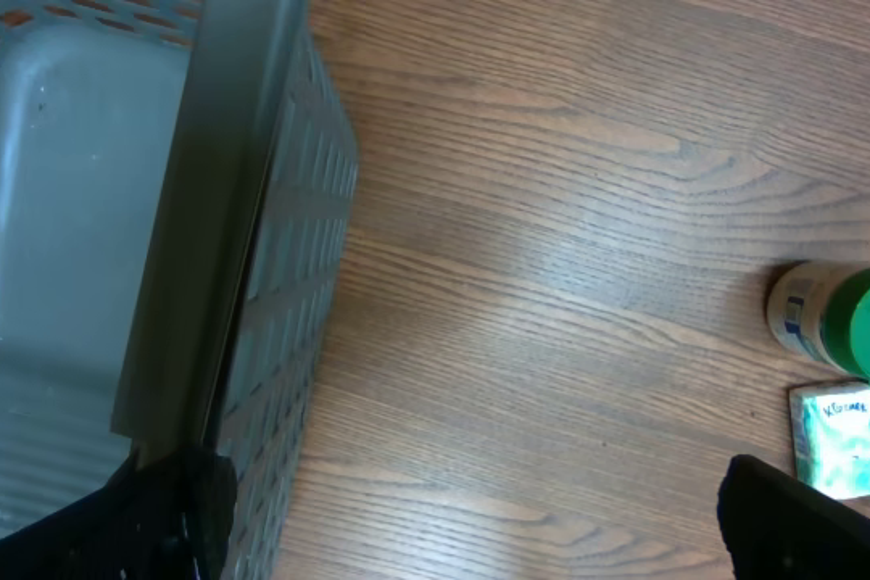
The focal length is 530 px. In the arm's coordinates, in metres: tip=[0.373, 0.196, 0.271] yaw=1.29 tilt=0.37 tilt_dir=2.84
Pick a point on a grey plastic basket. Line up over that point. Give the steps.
Grey plastic basket: pixel (50, 242)
Going straight down, the gripper lands at: (467, 304)
Offset right in the picture: about -0.286 m
Offset up in the picture: about 0.042 m
Picture right, in the arm's axes = (cos(yaw), sin(yaw)) = (cos(1.29), sin(1.29)) = (0.277, 0.961)
Picture up, in the arm's axes = (-sin(yaw), cos(yaw)) = (-0.961, 0.277)
Move = offset right * picture right + offset up * picture up = -0.286 * (0.277, 0.961) + 0.042 * (-0.961, 0.277) = (-0.120, -0.263) m
New position = tip + move = (0.373, 0.196) + (-0.120, -0.263) = (0.253, -0.067) m
Distance to move = sqrt((-0.120)^2 + (-0.263)^2) = 0.289 m
Lined up before moving (within 0.02 m)? 0.289 >= 0.02, so no
